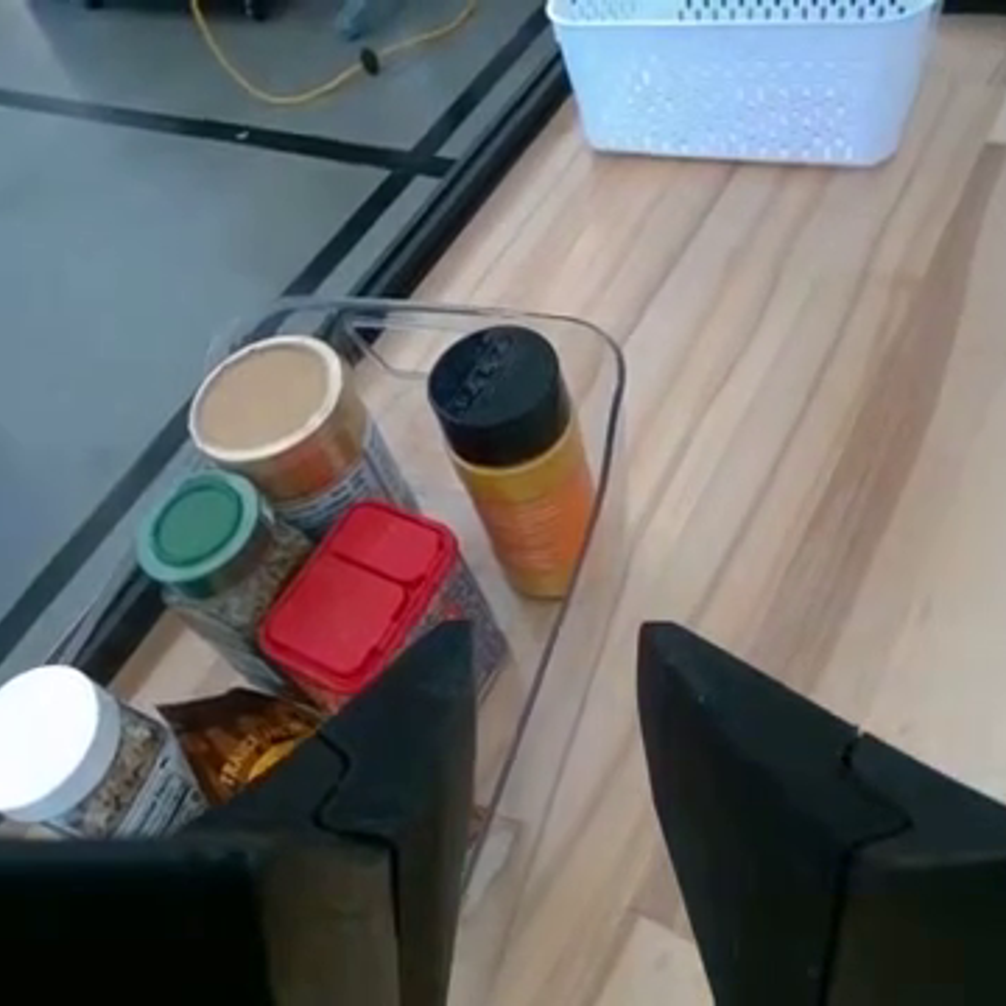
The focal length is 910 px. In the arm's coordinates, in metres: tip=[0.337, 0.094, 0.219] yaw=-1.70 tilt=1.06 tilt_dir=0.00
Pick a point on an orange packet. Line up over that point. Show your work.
Orange packet: pixel (238, 739)
Where the gripper would land: below the picture
Offset right in the picture ≈ -0.132 m
Offset up in the picture ≈ 0.081 m
Picture right, in the arm's axes = (cos(yaw), sin(yaw)) = (cos(-1.70), sin(-1.70)) = (-0.129, -0.992)
Picture up, in the arm's axes = (-sin(yaw), cos(yaw)) = (0.992, -0.129)
Move = offset right × picture right + offset up × picture up = -0.132 × (-0.129, -0.992) + 0.081 × (0.992, -0.129) = (0.097, 0.120) m
Goal = tip + move = (0.337, 0.094) + (0.097, 0.120) = (0.434, 0.214) m
Length of the move = √(0.097² + 0.120²) = 0.154 m
Already lined up (within 0.02 m)? 0.154 ≥ 0.02, so no
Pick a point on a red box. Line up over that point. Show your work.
Red box: pixel (347, 593)
Where the gripper would land: below the picture
Offset right in the picture ≈ -0.086 m
Offset up in the picture ≈ 0.114 m
Picture right, in the arm's axes = (cos(yaw), sin(yaw)) = (cos(-1.70), sin(-1.70)) = (-0.129, -0.992)
Picture up, in the arm's axes = (-sin(yaw), cos(yaw)) = (0.992, -0.129)
Move = offset right × picture right + offset up × picture up = -0.086 × (-0.129, -0.992) + 0.114 × (0.992, -0.129) = (0.124, 0.071) m
Goal = tip + move = (0.337, 0.094) + (0.124, 0.071) = (0.461, 0.165) m
Length of the move = √(0.124² + 0.071²) = 0.143 m
Already lined up (within 0.02 m)? 0.143 ≥ 0.02, so no
